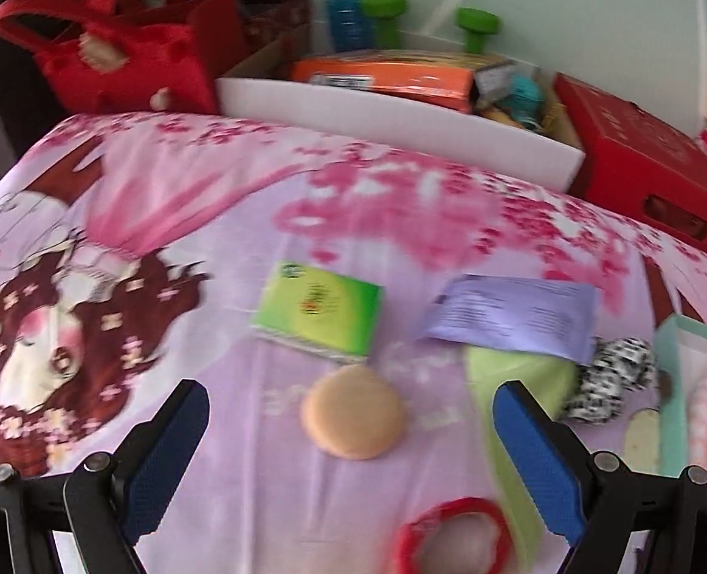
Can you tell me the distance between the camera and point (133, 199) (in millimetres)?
274

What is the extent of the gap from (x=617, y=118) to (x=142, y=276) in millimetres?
596

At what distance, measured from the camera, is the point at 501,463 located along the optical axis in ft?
0.555

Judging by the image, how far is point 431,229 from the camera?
0.905 ft

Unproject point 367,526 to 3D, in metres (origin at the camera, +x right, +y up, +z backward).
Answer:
(0.007, -0.115, -0.153)

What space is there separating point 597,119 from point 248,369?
0.488 metres

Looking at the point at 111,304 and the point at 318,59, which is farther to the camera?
the point at 318,59

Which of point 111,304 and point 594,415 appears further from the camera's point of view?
point 111,304

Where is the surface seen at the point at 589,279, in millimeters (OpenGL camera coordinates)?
(191, 6, -260)

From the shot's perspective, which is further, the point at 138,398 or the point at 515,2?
the point at 515,2

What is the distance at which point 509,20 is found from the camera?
1.504 feet

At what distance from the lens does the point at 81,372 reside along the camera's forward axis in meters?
0.182

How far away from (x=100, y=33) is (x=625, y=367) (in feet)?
1.794

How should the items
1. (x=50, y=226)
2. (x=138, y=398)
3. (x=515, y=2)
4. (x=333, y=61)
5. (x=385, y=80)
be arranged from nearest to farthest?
(x=138, y=398) < (x=50, y=226) < (x=385, y=80) < (x=333, y=61) < (x=515, y=2)

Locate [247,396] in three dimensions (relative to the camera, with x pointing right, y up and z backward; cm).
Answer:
(-5.6, -5.8, -18.8)

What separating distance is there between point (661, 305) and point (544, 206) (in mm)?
146

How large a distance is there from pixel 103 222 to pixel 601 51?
743 mm

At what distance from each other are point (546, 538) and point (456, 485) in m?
0.064

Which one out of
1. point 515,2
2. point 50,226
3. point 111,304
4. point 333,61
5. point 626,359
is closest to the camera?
point 626,359

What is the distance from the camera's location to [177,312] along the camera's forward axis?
8.43 inches

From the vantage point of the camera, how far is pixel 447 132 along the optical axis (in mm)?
342

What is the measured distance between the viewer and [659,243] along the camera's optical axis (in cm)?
29.8

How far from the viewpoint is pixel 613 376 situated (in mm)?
156
